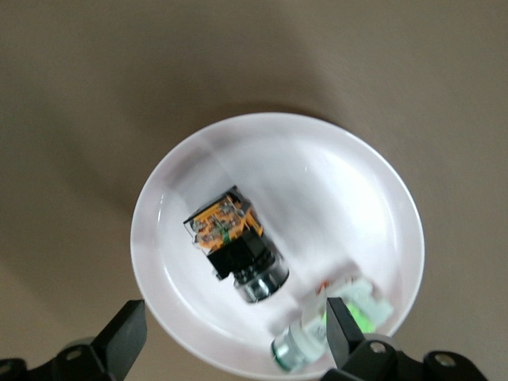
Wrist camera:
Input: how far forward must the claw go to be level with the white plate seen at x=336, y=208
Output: Approx. 3.5 cm.
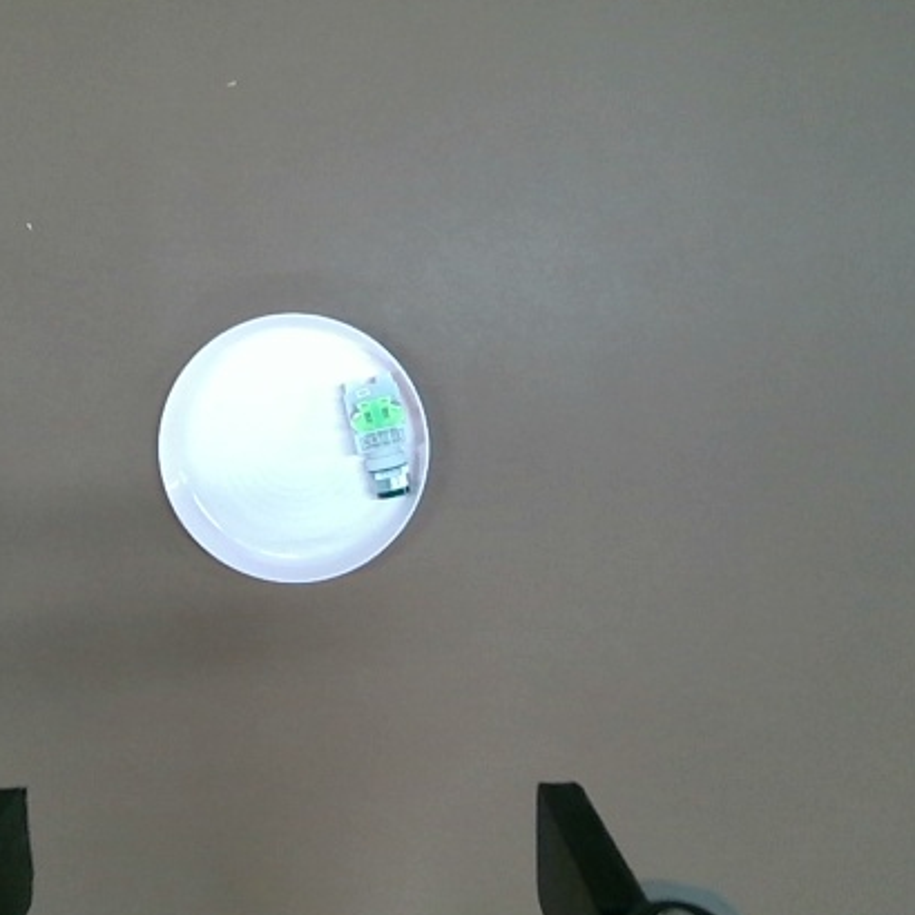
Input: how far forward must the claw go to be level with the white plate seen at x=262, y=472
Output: Approx. 44.7 cm.
